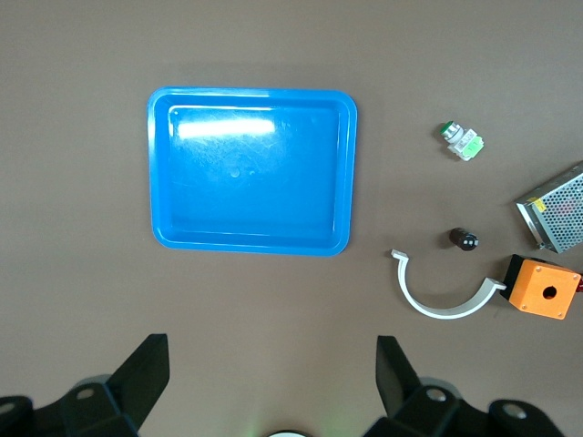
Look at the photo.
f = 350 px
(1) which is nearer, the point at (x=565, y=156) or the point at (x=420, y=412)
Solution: point at (x=420, y=412)
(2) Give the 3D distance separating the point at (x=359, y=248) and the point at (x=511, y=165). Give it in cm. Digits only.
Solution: 28.2
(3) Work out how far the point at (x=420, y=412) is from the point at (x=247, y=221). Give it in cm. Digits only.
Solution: 53.3
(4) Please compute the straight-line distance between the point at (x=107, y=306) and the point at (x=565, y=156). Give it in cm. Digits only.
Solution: 83.6
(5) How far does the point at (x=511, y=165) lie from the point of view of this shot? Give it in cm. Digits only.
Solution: 57.1
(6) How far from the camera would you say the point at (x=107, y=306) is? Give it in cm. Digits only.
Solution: 66.0
